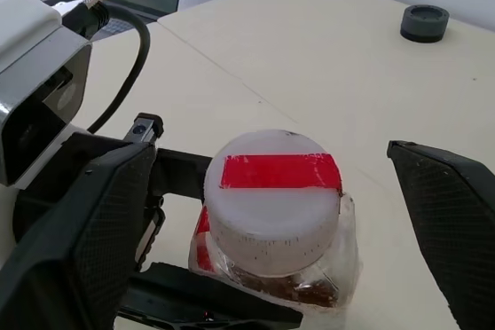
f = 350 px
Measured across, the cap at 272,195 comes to 0.037 m.
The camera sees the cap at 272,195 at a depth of 0.096 m.
